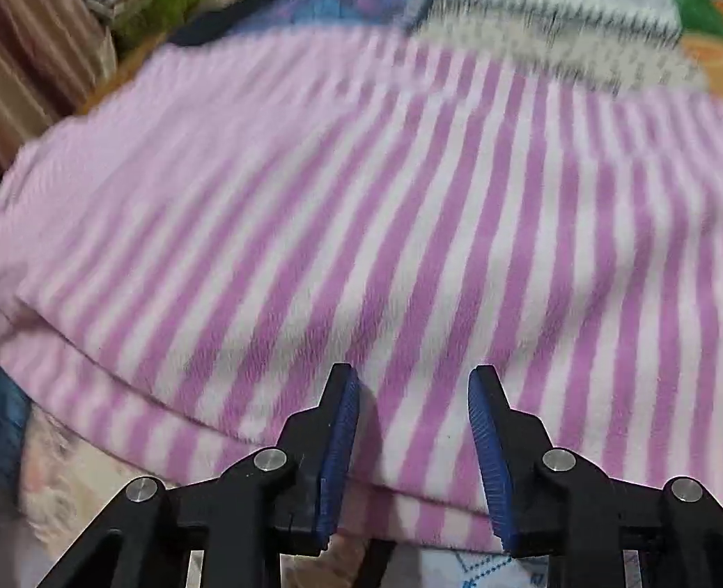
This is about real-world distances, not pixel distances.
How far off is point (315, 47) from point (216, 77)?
67mm

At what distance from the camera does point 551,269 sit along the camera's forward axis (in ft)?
0.392

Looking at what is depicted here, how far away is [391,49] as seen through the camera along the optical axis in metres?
0.216

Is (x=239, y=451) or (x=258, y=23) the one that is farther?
(x=258, y=23)

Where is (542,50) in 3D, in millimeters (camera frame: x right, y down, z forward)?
(134, -185, 268)

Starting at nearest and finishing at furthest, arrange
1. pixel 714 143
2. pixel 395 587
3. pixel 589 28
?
pixel 395 587, pixel 714 143, pixel 589 28

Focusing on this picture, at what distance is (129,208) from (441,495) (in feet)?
0.570

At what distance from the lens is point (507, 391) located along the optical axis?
0.113 m

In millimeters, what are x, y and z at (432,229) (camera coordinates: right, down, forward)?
(23, -21, 137)

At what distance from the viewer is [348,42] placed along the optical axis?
0.227 meters

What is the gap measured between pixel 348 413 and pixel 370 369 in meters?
0.023

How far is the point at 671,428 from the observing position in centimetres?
9.4

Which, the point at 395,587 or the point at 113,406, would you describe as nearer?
the point at 395,587

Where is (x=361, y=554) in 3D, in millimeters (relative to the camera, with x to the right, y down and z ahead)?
(-2, 77, 111)

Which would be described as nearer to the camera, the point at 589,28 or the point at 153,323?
the point at 153,323

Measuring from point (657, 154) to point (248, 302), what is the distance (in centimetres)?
16.4

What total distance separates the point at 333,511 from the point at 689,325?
0.370 ft

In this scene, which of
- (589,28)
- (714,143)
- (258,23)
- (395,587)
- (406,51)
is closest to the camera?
(395,587)

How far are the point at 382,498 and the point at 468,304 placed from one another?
61 millimetres

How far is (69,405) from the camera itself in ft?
0.449

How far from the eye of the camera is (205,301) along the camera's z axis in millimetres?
138

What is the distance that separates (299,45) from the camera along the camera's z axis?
0.234 m

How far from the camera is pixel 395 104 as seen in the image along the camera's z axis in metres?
0.182
